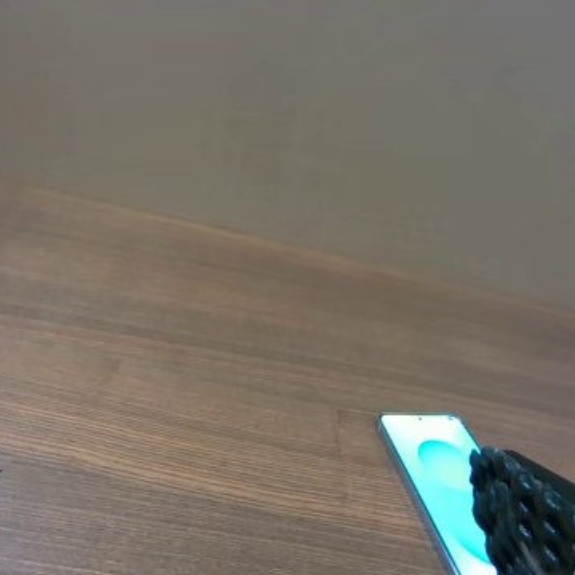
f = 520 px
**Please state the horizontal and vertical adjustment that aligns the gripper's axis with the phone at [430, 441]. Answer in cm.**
13.2 centimeters right and 18.7 centimeters down

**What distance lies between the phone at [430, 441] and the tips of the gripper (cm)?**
31.2 centimeters

